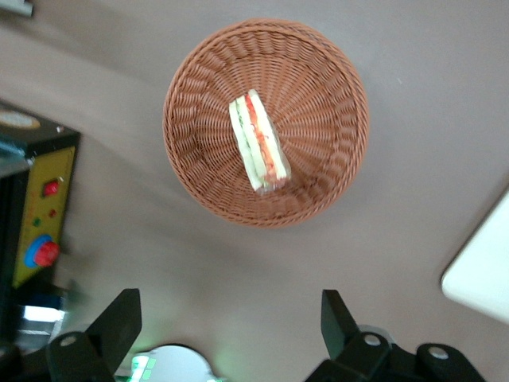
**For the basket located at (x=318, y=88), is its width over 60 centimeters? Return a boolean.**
false

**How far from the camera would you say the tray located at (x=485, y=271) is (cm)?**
Around 53.8 centimeters.

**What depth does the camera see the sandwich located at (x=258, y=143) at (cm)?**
40.8 centimeters.

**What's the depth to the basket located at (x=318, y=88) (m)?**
Roughly 0.456 meters from the viewpoint.

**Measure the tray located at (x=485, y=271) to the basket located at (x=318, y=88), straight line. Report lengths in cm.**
About 43.4 centimeters.

